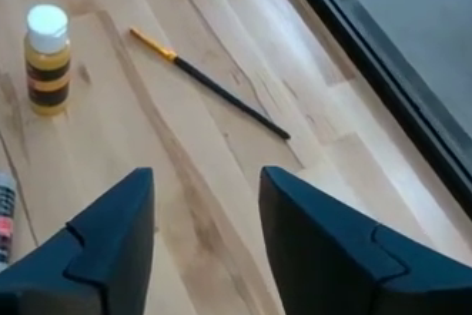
- Which side of the yellow bottle at 47,44, left or right in the camera view, faces away from the thin black paintbrush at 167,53?
- left
- Which direction, right or left from the camera's perspective, does the yellow bottle at 47,44 travel if someone pushes it directly toward the thin black paintbrush?
- right
